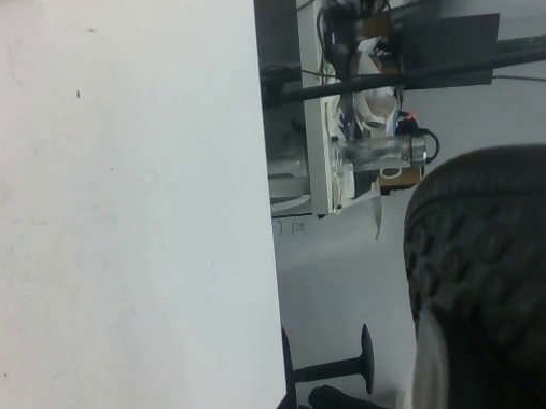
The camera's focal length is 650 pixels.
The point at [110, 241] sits 15.7 in from the camera.
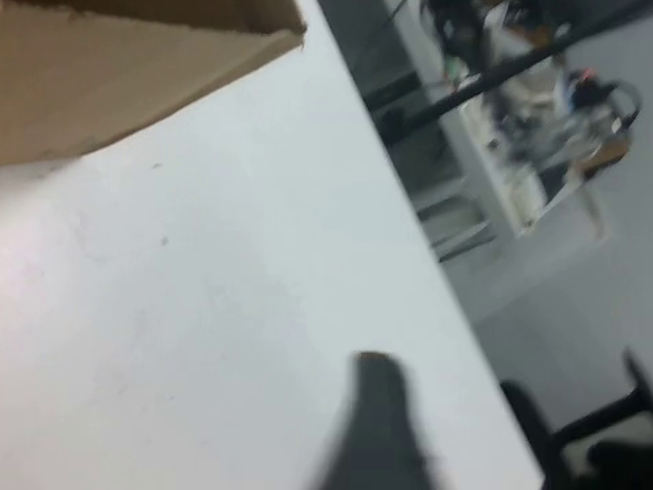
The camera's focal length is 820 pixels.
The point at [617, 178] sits 93.8 in from the camera.
